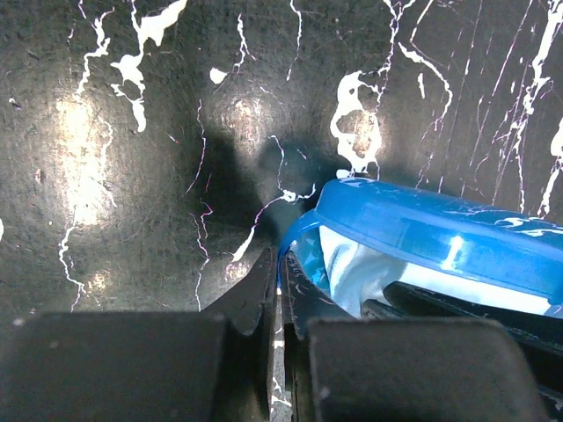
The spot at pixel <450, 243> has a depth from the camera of 9 centimeters.
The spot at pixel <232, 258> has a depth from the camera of 16 centimeters.
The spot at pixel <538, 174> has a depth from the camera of 19 centimeters.
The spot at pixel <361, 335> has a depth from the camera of 3 centimeters.
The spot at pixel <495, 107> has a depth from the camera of 17 centimeters.
